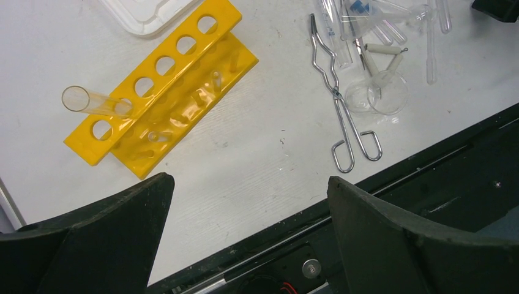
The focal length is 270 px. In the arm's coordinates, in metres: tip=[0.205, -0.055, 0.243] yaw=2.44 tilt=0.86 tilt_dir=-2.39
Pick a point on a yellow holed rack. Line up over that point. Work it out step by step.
Yellow holed rack: at (186, 92)
Spot straight below the gripper: (233, 155)
Error right in the picture ≈ -0.065 m
Error up in the picture ≈ 0.088 m
Picture right, in the arm's axes = (cos(yaw), sin(yaw)) = (cos(2.44), sin(2.44)) = (-0.764, 0.645)
Picture up, in the arm's axes = (-sin(yaw), cos(yaw)) = (-0.645, -0.764)
Move = error right * picture right + error up * picture up = -0.065 * (-0.764, 0.645) + 0.088 * (-0.645, -0.764) = (-0.007, -0.109) m
Target = tip + move = (0.205, -0.055) + (-0.007, -0.109) = (0.198, -0.164) m
Distance to move = sqrt((-0.007)^2 + (-0.109)^2) = 0.109 m
Lined up already (within 0.02 m)? 0.109 >= 0.02, so no
